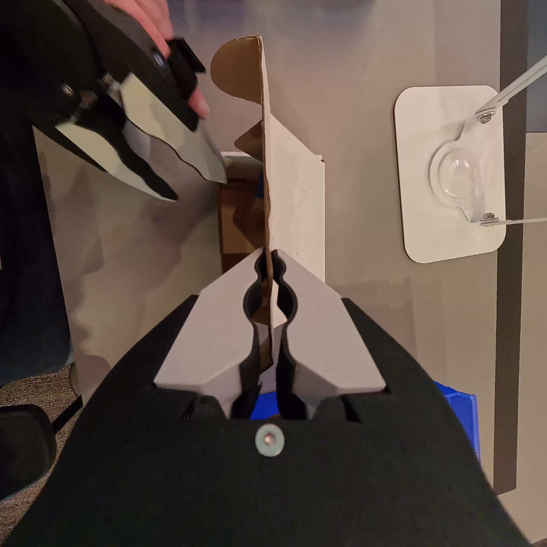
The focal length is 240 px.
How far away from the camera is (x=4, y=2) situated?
9.9 centimetres

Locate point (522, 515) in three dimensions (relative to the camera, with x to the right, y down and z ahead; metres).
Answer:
(0.427, 0.414, 0.420)

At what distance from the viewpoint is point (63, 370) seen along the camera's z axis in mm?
871

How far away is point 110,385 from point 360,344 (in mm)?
72

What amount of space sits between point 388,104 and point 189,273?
329 millimetres

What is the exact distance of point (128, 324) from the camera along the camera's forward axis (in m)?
0.27

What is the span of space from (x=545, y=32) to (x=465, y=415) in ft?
1.76

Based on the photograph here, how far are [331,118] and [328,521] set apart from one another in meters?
0.35

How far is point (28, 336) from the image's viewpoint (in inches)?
10.18

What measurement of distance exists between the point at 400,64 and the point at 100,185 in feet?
1.28

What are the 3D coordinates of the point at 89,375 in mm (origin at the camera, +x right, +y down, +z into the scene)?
(-204, 113, 261)

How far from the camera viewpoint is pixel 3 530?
34.16 inches

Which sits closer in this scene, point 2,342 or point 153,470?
point 153,470

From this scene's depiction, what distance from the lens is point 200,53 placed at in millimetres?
262

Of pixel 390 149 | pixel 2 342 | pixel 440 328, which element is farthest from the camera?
pixel 440 328

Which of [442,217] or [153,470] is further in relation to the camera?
[442,217]

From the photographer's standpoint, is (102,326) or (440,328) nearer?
(102,326)

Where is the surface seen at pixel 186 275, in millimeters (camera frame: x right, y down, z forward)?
(-102, 2, 276)

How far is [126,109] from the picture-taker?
0.14 m

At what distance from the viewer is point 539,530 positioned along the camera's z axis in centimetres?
43.2

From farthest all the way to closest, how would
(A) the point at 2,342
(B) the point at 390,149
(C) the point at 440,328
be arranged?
(C) the point at 440,328 → (B) the point at 390,149 → (A) the point at 2,342

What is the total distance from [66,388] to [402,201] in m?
1.21

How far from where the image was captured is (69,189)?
245mm
